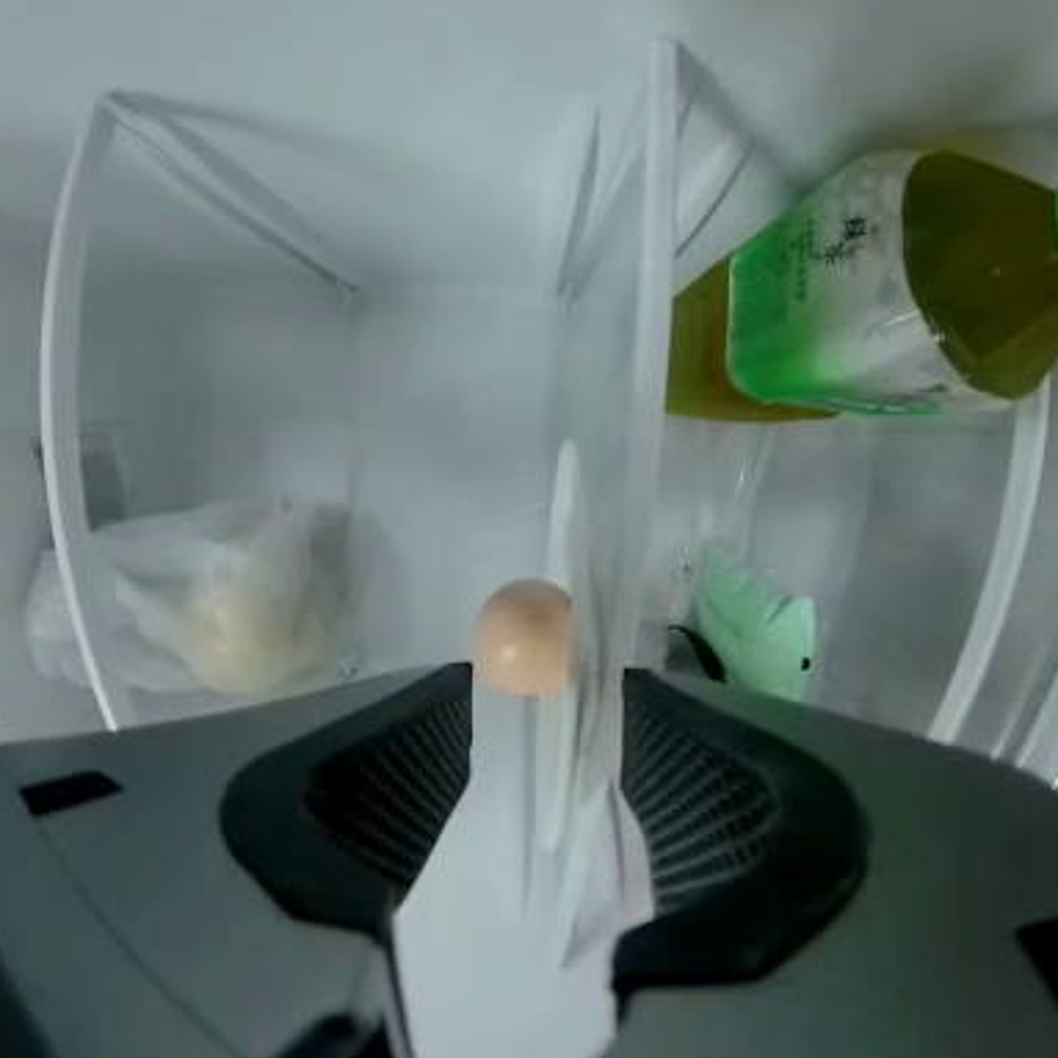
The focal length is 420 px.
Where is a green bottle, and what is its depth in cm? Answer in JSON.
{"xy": [921, 288], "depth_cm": 9.1}
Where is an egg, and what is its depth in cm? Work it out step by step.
Pixel: (523, 639)
Endpoints: (522, 581), (522, 694)
Apparent size = 694 - 581 = 113 px
Actual size ≈ 3.6 cm
Distance from the camera = focal length * actual size / apparent size = 420 * 3.6 / 113 = 13.4 cm
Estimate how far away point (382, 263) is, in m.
0.295
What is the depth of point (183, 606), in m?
0.220
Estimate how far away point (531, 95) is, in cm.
12.0
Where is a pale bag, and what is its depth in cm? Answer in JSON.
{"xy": [211, 606], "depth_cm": 22.4}
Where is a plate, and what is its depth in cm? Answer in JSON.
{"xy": [564, 672], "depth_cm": 12.3}
